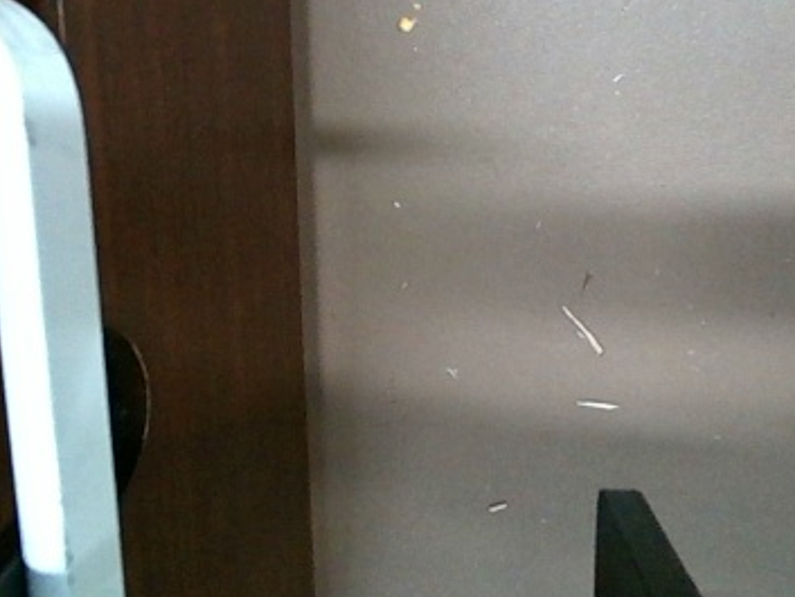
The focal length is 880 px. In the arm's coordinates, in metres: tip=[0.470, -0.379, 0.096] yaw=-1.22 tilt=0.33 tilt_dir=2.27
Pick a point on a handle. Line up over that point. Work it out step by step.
Handle: at (12, 68)
Going straight down, the gripper lands at: (467, 322)
Error right in the picture ≈ -0.024 m
Error up in the picture ≈ 0.085 m
Picture right, in the arm's axes = (cos(yaw), sin(yaw)) = (cos(-1.22), sin(-1.22)) = (0.344, -0.939)
Picture up, in the arm's axes = (-sin(yaw), cos(yaw)) = (0.939, 0.344)
Move = error right × picture right + error up × picture up = -0.024 × (0.344, -0.939) + 0.085 × (0.939, 0.344) = (0.072, 0.052) m
Target = tip + move = (0.470, -0.379) + (0.072, 0.052) = (0.542, -0.327) m
Length of the move = √(0.072² + 0.052²) = 0.089 m
Already lined up (within 0.02 m)? 0.089 ≥ 0.02, so no
